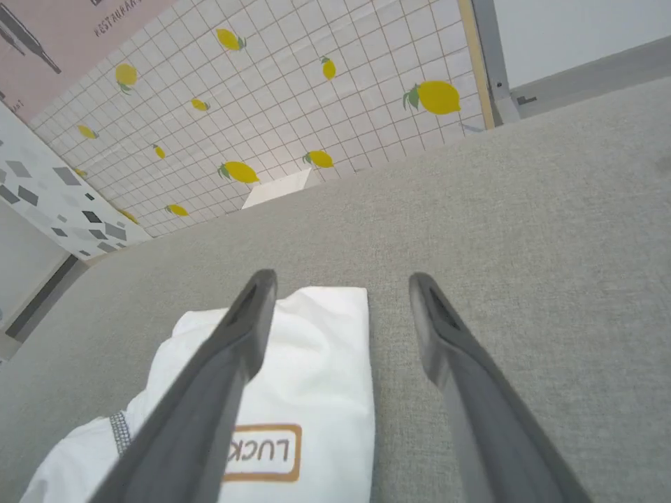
Point (146,42): more than 48 cm from the lens or not? (Y/N)
Answer: Y
how far is it point (205,237) to point (377,335)
Answer: That's roughly 31.4 cm.
Please report the distance between the lens and point (200,449).
Answer: 6.1 cm.
Is point (205,237) more than 29 cm from where the picture was taken? (Y/N)
Answer: Y
Farther one, point (644,159) or point (207,240)?
Answer: Point (207,240), it's more distant.
depth check: point (377,335) beyond point (363,42)? (Y/N)
Answer: N
